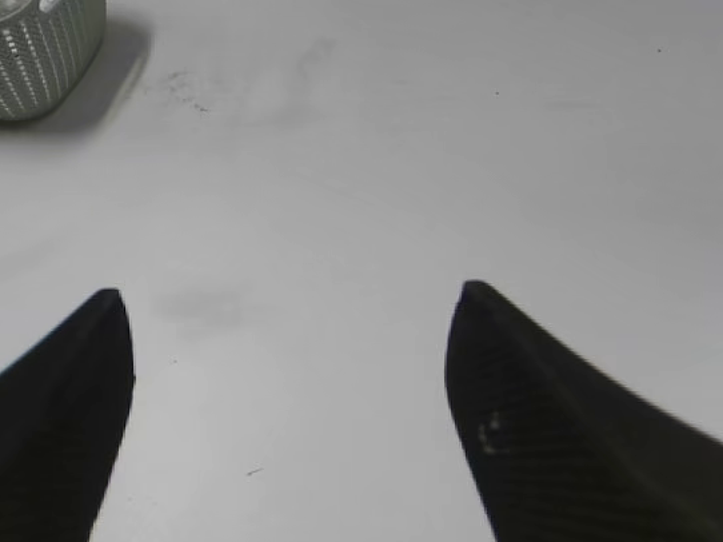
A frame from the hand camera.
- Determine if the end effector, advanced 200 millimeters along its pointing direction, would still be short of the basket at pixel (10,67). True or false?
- true
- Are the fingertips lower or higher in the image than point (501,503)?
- The fingertips are higher in the image.
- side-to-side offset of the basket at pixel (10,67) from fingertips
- For the basket at pixel (10,67): 6.7 inches to the left.
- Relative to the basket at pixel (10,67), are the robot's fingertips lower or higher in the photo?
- The robot's fingertips are lower in the photo.
